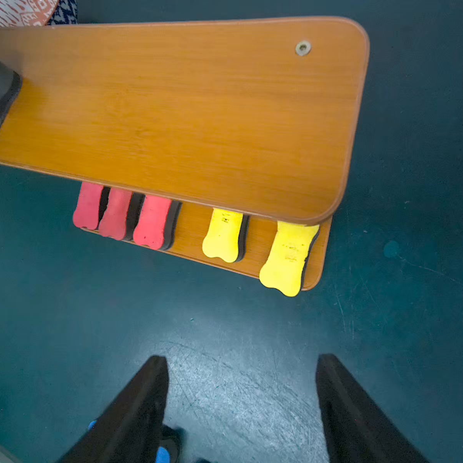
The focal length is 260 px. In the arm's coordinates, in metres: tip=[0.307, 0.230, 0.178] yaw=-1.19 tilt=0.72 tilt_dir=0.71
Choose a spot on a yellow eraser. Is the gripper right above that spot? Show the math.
Yellow eraser: at (282, 271)
Where the gripper would land: (284, 321)
Offset right in the image ≈ 0.002 m
Offset up in the image ≈ 0.042 m
Image right, in the arm's axes = (cos(yaw), sin(yaw)) = (cos(-1.19), sin(-1.19)) = (0.372, -0.928)
Image up, in the arm's axes = (-sin(yaw), cos(yaw)) = (0.928, 0.372)
Move = offset right × image right + offset up × image up = 0.002 × (0.372, -0.928) + 0.042 × (0.928, 0.372) = (0.040, 0.014) m
New position = tip + move = (0.307, 0.230) + (0.040, 0.014) = (0.347, 0.244) m
Distance to move = √(0.040² + 0.014²) = 0.042 m
Lined up (within 0.02 m)? 0.042 ≥ 0.02, so no
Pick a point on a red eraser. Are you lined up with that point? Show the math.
Red eraser: at (89, 196)
Where the gripper would land: (284, 321)
Offset right in the image ≈ -0.215 m
Offset up in the image ≈ 0.124 m
Image right, in the arm's axes = (cos(yaw), sin(yaw)) = (cos(-1.19), sin(-1.19)) = (0.372, -0.928)
Image up, in the arm's axes = (-sin(yaw), cos(yaw)) = (0.928, 0.372)
Move = offset right × image right + offset up × image up = -0.215 × (0.372, -0.928) + 0.124 × (0.928, 0.372) = (0.035, 0.246) m
New position = tip + move = (0.307, 0.230) + (0.035, 0.246) = (0.342, 0.476) m
Distance to move = √(0.035² + 0.246²) = 0.248 m
Lined up (within 0.02 m)? 0.248 ≥ 0.02, so no
